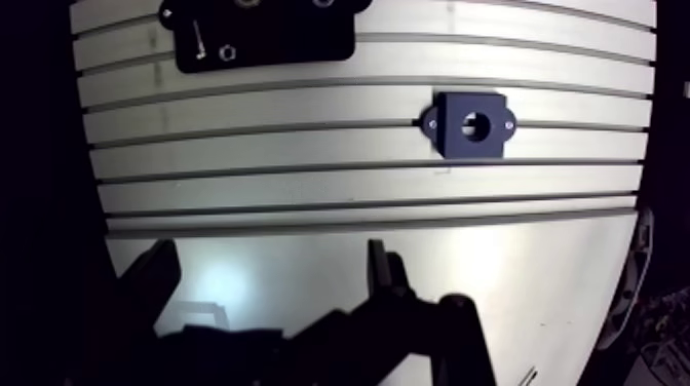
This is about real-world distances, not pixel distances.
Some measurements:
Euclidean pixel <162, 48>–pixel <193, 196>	189 millimeters
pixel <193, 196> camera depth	475 millimeters
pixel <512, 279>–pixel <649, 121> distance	323 millimeters
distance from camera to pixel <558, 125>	450 millimeters
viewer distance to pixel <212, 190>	472 millimeters
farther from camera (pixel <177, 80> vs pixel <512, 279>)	Pixel <512, 279>
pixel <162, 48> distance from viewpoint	403 millimeters
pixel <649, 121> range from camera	443 millimeters
